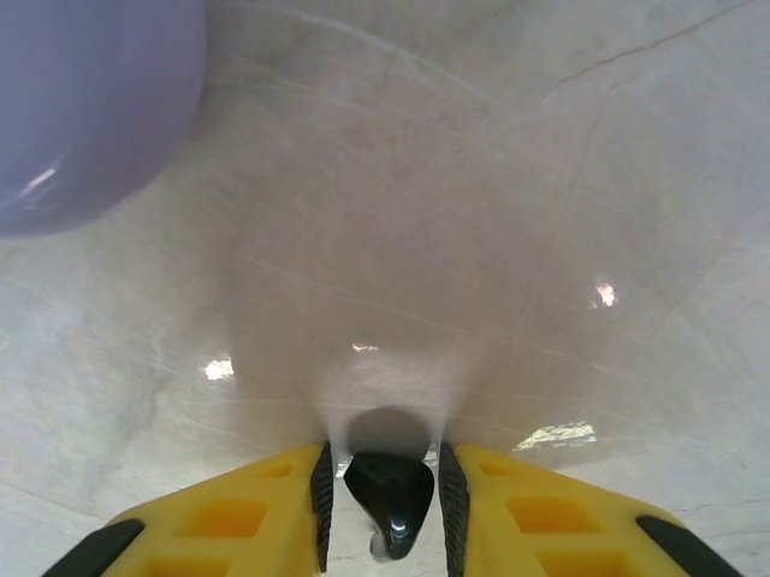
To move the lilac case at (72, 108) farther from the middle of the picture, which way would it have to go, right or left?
Left.
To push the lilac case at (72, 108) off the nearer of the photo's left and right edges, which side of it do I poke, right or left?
Right.
